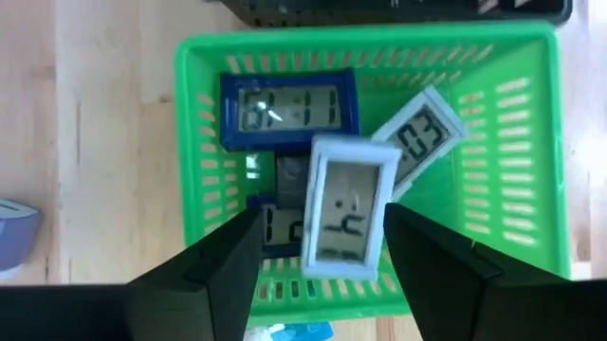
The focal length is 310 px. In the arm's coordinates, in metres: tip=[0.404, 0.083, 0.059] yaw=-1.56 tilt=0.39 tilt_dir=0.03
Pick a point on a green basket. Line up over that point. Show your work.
Green basket: pixel (531, 189)
Spot straight below the gripper: (327, 213)
Gap right in the picture: about 0.088 m
Gap up in the picture: about 0.010 m
Picture right, in the arm's axes = (cos(yaw), sin(yaw)) = (cos(-1.56), sin(-1.56)) = (0.011, -1.000)
Picture up, in the arm's axes = (-sin(yaw), cos(yaw)) = (1.000, 0.011)
Move = gap right * picture right + gap up * picture up = 0.088 * (0.011, -1.000) + 0.010 * (1.000, 0.011) = (0.011, -0.088) m
New position = tip + move = (0.404, 0.083) + (0.011, -0.088) = (0.415, -0.005) m
Distance to move = sqrt(0.011^2 + (-0.088)^2) = 0.089 m
Lined up before the move (within 0.02 m)? 0.089 >= 0.02, so no
